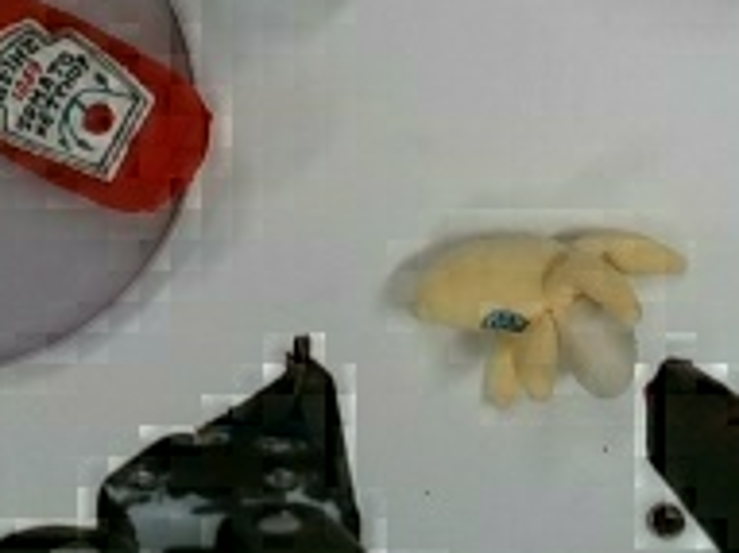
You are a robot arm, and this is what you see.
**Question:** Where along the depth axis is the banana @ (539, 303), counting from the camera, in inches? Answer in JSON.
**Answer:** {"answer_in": 22.6}

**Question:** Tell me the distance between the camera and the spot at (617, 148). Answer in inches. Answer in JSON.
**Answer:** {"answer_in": 23.2}

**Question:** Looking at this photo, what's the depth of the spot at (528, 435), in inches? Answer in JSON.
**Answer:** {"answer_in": 23.4}

